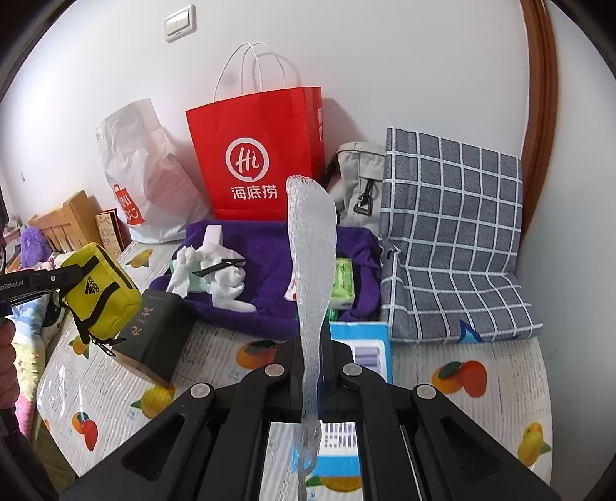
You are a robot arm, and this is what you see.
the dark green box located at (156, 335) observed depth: 23 centimeters.
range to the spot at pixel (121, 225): 69 centimeters.
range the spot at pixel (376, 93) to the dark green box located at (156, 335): 55 centimeters.
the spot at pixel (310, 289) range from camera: 9 centimeters.
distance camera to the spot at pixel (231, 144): 37 centimeters.
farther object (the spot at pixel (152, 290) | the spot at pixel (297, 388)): The spot at pixel (152, 290).
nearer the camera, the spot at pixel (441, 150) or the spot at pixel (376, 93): The spot at pixel (441, 150).
